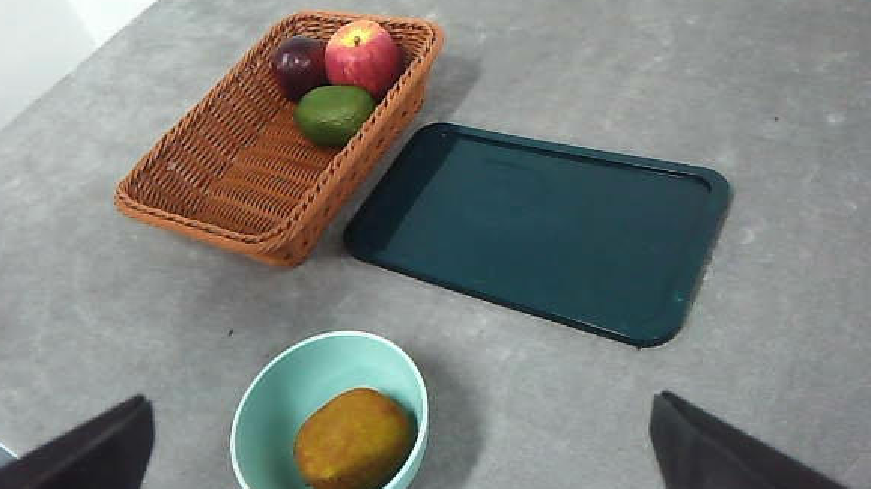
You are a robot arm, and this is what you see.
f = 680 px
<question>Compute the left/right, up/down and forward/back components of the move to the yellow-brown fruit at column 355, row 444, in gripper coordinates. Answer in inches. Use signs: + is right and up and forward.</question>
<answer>-1.1, -7.0, 9.0</answer>
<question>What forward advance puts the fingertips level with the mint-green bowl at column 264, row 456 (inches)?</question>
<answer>9.3</answer>
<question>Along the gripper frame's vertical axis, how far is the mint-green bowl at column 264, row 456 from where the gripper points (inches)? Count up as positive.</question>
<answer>-7.6</answer>
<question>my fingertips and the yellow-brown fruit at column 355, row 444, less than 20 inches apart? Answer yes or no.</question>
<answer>Yes</answer>
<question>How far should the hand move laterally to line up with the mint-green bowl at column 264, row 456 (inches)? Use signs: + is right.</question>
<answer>-3.3</answer>
